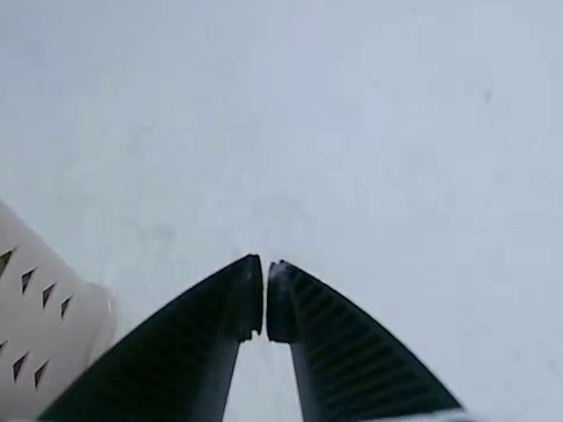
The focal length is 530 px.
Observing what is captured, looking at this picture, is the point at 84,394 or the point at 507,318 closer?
the point at 84,394

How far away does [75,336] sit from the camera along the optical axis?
0.731 feet

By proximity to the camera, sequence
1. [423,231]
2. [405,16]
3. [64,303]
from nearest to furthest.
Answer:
[64,303] → [423,231] → [405,16]

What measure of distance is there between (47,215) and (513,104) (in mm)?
268

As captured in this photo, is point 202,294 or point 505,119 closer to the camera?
point 202,294

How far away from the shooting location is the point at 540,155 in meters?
0.286

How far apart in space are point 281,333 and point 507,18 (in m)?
0.289

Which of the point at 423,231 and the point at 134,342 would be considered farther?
the point at 423,231

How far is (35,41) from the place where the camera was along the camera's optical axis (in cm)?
34.6

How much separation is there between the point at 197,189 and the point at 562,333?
193mm

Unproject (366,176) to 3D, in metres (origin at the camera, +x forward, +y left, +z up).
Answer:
(0.288, -0.046, 0.019)

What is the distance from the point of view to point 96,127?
314mm

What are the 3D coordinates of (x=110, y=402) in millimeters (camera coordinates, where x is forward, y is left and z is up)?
(87, 28, -31)

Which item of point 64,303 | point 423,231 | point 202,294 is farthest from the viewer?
point 423,231

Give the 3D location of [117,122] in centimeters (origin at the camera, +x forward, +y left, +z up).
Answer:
(31.4, 9.8, 5.2)

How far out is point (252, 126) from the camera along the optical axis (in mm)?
307

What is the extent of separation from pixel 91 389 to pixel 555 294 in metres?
0.229

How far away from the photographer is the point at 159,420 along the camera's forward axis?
0.084m

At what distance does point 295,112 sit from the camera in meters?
0.309

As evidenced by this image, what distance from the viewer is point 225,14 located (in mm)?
347

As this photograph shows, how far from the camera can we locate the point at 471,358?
0.243m

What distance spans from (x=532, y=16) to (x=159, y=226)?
26.1 cm

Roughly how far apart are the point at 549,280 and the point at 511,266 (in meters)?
0.018
